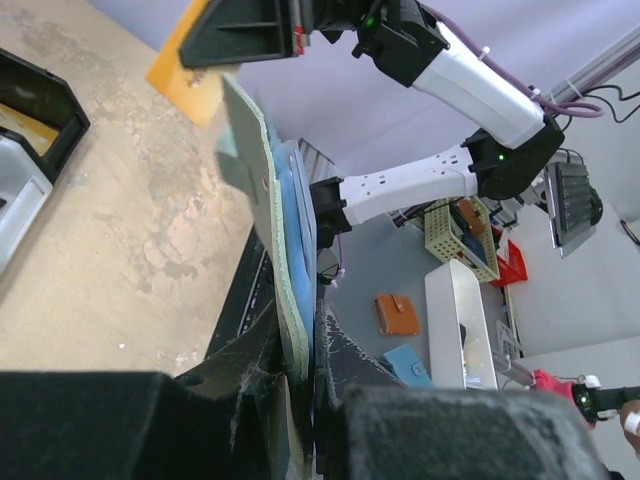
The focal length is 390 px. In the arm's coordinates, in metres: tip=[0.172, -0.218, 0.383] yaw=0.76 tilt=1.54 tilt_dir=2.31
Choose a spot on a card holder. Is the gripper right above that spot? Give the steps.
Card holder: pixel (282, 241)
Where the gripper would land: (91, 466)
Gap right in the image ≈ -0.032 m (measured parallel to the ground, though from here the point appears right of the landing spot)
Gap up in the image ≈ -0.007 m (measured parallel to the ground, though from here the point appears above the landing spot)
Image right, in the arm's axes = (cos(yaw), sin(yaw)) = (cos(0.76), sin(0.76)) = (0.725, 0.689)
Image up, in the arm's axes = (-sin(yaw), cos(yaw)) = (-0.689, 0.725)
Move = gap right · image right + gap up · image up = -0.032 · (0.725, 0.689) + (-0.007) · (-0.689, 0.725) = (-0.018, -0.027) m
Target = tip + move = (0.172, -0.218) + (-0.018, -0.027) = (0.154, -0.245) m
Distance to move = √((-0.018)² + (-0.027)²) = 0.032 m
Lined up (within 0.02 m)? 0.032 ≥ 0.02, so no
